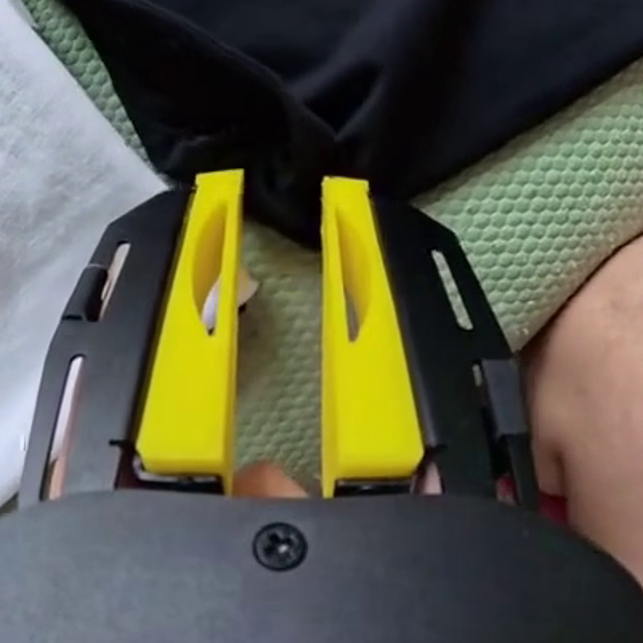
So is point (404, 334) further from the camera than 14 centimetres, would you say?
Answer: nope
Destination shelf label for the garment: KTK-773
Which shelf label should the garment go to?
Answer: Shelf label KTK-773
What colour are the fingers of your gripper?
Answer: Bright yellow
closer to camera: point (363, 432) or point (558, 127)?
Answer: point (363, 432)
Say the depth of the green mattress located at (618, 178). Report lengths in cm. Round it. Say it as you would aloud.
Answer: eighteen centimetres
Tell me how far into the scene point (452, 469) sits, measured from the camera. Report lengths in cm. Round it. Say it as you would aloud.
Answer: seven centimetres
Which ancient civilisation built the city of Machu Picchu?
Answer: Machu Picchu was built by the Inca civilisation.
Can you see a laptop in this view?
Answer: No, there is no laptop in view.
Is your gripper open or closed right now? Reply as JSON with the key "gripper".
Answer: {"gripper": "open"}
